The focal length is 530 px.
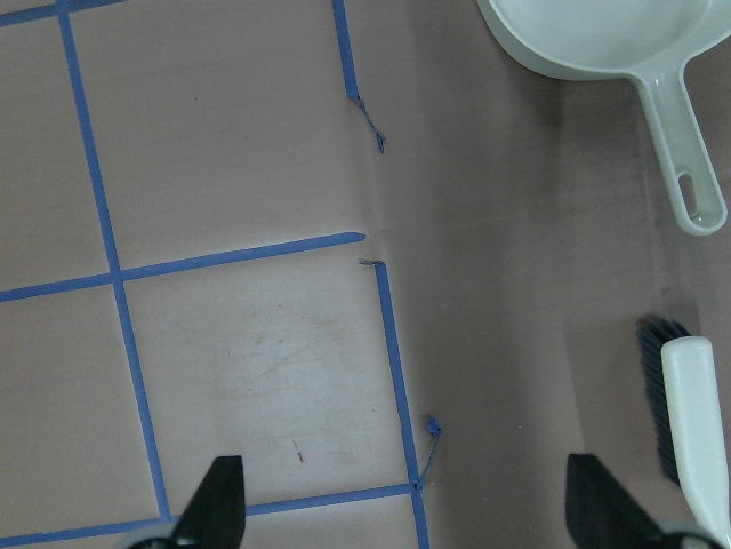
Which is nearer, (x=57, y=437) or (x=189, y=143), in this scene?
(x=189, y=143)

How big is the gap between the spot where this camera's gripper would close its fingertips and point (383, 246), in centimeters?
32.4

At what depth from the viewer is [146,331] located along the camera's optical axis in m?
0.489

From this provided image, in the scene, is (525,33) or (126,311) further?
(126,311)

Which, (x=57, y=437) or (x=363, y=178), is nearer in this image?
(x=363, y=178)

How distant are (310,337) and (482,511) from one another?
0.748 ft

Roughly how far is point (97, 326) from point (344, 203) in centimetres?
25.6

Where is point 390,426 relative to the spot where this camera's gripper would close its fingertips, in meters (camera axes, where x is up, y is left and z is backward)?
(-0.080, -0.007, -0.328)

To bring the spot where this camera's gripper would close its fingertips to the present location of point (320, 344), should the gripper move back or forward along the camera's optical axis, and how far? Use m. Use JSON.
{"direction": "forward", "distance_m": 0.324}

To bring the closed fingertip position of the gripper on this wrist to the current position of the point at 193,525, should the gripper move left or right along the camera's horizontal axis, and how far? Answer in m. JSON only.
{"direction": "left", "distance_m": 0.049}

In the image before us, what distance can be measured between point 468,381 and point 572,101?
0.858 ft

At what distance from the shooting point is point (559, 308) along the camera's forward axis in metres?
0.472

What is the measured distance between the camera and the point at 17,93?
472 millimetres

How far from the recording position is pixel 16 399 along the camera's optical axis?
0.500m

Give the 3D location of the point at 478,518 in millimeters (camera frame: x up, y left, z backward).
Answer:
(-225, -102, -493)

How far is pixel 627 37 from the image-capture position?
448 mm

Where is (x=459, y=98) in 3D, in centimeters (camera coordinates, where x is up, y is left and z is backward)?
(15.4, -7.9, -45.9)

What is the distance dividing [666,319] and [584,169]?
152 mm

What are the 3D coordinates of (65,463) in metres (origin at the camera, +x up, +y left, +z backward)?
(-0.178, 0.289, -0.504)

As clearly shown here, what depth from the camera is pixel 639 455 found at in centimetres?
48.2

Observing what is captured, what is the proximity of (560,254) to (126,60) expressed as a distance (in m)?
0.420

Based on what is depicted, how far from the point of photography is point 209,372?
1.609 feet

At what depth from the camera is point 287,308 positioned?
482mm

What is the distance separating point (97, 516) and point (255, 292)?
269 millimetres

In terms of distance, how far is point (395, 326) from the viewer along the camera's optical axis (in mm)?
479
